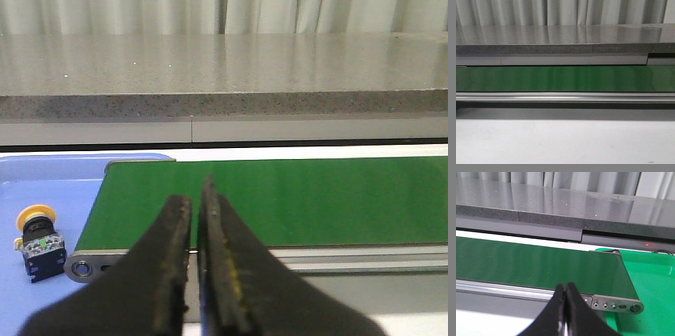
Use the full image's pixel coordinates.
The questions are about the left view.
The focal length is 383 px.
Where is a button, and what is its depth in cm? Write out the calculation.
Location: (38, 238)
Edge pixels: (17, 249), (60, 235)
Size in the image = √((60 − 17)² + (249 − 235)²) = 45 px
Real size ≈ 4.2 cm
Depth = focal length × real size / size in the image = 383 × 4.2 / 45 = 35.7 cm
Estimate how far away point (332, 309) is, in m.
0.063
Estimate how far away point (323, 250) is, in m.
0.300
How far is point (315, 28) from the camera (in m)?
1.059
